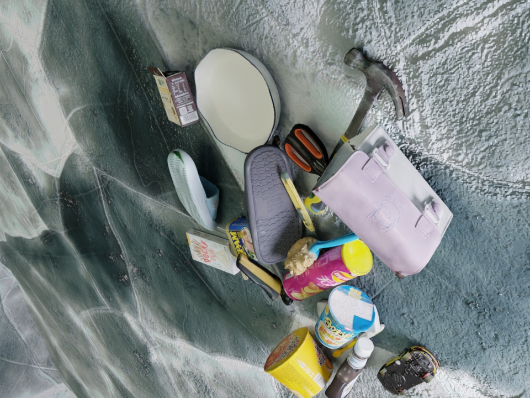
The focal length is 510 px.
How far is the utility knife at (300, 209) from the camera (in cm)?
99.2
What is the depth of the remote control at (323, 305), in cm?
106.0
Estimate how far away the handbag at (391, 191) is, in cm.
77.0
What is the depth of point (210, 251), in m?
1.27
